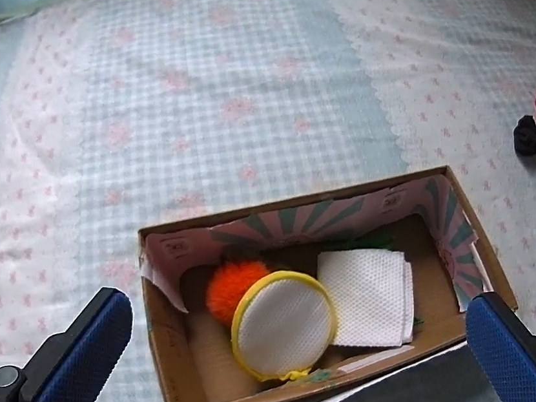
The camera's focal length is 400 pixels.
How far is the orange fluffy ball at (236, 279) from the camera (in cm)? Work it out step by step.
Physical size ≈ 6.4 cm
Endpoints: (211, 314), (250, 260)
Size in the image = √((250 - 211)² + (314 - 260)²) = 67 px
Depth = focal length · physical size / size in the image = 400 · 6.4 / 67 = 38.2 cm
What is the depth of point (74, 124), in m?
0.52
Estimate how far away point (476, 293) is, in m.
0.37
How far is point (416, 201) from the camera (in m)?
0.44
